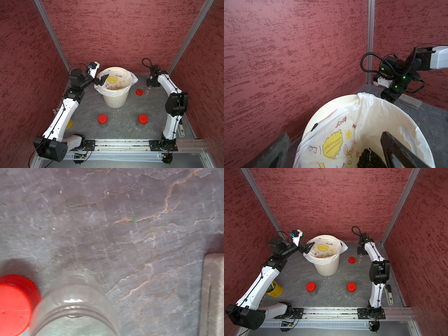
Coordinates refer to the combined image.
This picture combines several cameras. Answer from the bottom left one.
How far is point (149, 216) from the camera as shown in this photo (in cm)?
23.3

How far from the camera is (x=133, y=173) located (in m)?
0.226

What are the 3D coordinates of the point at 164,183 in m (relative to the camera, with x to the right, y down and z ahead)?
(0.073, -0.090, 0.237)

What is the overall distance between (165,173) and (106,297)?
0.185m

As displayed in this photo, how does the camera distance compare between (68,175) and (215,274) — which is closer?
(68,175)

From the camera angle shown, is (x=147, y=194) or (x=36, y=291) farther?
(x=147, y=194)

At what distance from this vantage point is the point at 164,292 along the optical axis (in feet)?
0.792

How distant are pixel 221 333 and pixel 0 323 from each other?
290 millimetres

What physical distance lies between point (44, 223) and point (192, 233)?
21.7 cm

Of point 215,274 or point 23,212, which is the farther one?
point 215,274

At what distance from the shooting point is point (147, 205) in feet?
0.760

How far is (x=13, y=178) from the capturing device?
0.188m

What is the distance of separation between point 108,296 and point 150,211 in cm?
13.0

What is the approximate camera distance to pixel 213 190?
258 millimetres

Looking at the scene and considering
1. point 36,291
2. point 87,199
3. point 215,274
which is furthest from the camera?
point 215,274

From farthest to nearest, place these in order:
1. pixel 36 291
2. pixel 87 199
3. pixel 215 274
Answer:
1. pixel 215 274
2. pixel 87 199
3. pixel 36 291

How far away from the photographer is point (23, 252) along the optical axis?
0.626ft

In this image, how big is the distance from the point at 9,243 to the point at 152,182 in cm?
21.0

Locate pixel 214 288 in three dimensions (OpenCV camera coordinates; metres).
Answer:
(0.143, 0.049, 0.231)

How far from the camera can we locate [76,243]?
0.208 m

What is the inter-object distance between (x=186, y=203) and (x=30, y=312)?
0.257 meters

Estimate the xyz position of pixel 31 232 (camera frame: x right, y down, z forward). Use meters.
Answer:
(-0.108, -0.024, 0.193)

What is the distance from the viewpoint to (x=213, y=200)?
0.847 ft
